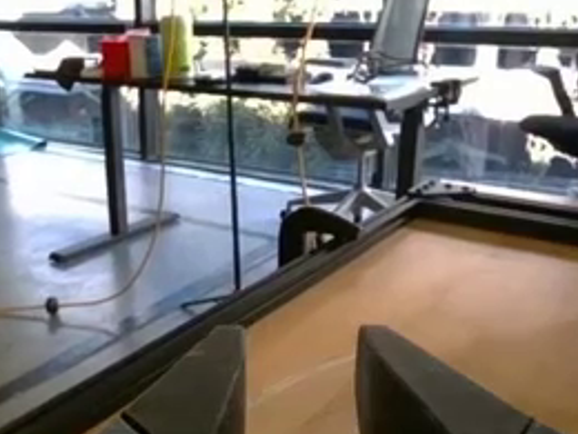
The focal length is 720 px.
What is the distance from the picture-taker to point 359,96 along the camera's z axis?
2.054 meters

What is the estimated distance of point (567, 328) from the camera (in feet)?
1.865

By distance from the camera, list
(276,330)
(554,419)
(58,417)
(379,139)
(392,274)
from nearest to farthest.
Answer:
(58,417) < (554,419) < (276,330) < (392,274) < (379,139)

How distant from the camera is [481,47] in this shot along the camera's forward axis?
322.4 cm

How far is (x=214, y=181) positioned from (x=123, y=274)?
1.212m

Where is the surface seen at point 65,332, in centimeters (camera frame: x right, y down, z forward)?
(-71.6, 36.9, 222.8)

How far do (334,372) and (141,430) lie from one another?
1.368 feet

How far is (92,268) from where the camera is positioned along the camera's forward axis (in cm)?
272.7

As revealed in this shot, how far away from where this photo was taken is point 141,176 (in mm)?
3815

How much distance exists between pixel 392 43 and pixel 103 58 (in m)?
1.174

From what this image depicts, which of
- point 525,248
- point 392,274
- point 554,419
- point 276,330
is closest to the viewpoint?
point 554,419

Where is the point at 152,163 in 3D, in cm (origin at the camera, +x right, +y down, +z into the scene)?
(-76.3, -29.3, 392.2)

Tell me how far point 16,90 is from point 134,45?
2542mm

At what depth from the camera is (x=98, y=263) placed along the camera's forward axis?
109.33 inches

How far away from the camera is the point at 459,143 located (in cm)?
332.9

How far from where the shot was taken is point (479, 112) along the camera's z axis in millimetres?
3260

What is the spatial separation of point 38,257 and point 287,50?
1.613m

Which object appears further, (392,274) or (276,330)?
(392,274)

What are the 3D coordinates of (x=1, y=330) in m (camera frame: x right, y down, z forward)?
(-0.930, 0.366, 2.228)

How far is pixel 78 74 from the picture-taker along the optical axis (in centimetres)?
247.6

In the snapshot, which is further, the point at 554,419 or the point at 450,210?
the point at 450,210

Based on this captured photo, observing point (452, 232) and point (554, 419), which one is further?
point (452, 232)

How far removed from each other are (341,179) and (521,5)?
105.6cm
